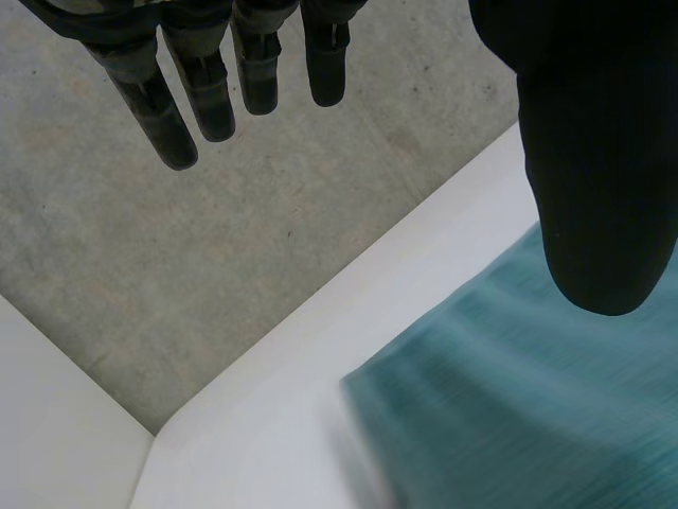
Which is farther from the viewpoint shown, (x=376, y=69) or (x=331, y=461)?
(x=376, y=69)

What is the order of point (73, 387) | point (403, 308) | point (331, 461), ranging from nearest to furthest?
point (331, 461) < point (403, 308) < point (73, 387)

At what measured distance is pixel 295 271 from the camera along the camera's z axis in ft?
2.170

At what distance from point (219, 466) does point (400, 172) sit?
494 mm

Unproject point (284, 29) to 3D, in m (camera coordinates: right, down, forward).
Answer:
(-0.083, -0.341, 0.615)

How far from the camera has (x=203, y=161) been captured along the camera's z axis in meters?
0.610

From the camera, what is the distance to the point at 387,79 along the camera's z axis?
0.661 m

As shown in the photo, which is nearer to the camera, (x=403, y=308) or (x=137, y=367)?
(x=403, y=308)

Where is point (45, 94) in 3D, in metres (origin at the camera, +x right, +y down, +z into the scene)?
(-0.395, -0.218, 0.551)

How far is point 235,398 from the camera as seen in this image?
1.720 ft

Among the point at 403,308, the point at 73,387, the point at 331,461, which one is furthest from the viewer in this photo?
the point at 73,387

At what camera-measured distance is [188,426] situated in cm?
55.0

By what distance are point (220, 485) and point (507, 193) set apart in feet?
1.449

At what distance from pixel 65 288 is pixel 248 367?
28.4 centimetres

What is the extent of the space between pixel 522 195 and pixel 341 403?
31.0 centimetres

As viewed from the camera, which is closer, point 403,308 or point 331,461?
point 331,461

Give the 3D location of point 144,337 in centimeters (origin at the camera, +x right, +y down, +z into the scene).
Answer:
(-29.3, 11.9, 62.0)

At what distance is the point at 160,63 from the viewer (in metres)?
0.579

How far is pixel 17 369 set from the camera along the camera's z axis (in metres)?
0.481

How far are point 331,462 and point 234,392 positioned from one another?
0.277 m

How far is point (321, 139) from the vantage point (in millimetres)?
647

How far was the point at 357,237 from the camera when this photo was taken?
0.679 metres

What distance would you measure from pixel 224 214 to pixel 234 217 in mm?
16
